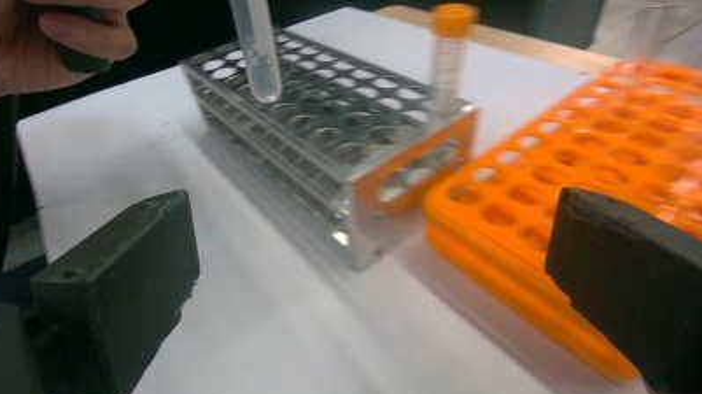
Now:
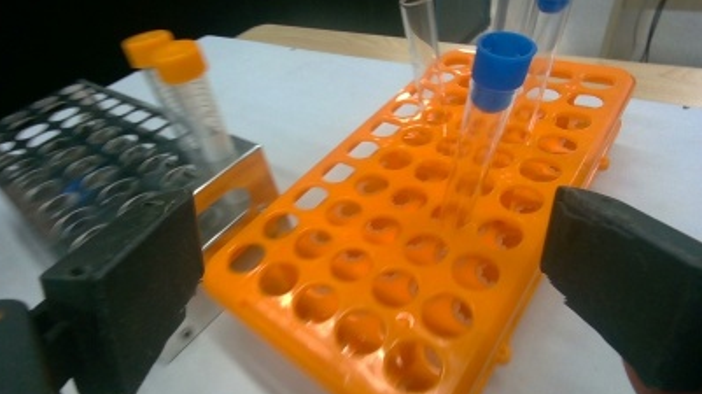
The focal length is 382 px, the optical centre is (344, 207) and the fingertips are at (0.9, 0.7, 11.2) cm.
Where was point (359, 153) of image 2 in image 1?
[549, 129]
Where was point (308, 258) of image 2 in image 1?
[524, 203]
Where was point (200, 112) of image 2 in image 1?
[440, 69]
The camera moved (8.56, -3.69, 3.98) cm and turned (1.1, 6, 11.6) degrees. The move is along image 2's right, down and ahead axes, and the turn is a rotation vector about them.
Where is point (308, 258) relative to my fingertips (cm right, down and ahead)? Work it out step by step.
Same point in image 1: (524, 203)
Lens distortion: small
With the camera's turn undone = (524, 203) rotated by (-1.1, -6, -11.6) degrees = (474, 180)
Shift in x = 474 - 308 = 166 px
Pixels from centre = 474 - 344 = 130 px
Depth = (focal length × move right - pixels from centre × move ahead) / shift = (382 × 8.56 - 130 × 3.98) / 166 = (3269.92 - 517.4) / 166 = 2752.52 / 166 = 16.6 cm
Right of the camera = (x - centre x) × depth / focal length = (308 - 344) × 16.6 / 382 = -1.6 cm
Down from the camera = (y - centre y) × depth / focal length = (258 - 207) × 16.6 / 382 = 2.2 cm
Offset = (right, down, depth) - fingertips = (-1.6, 2.2, 16.6) - (0.9, 0.7, 11.2) = (-2.5, 1.5, 5.4) cm
Between the fingers? no
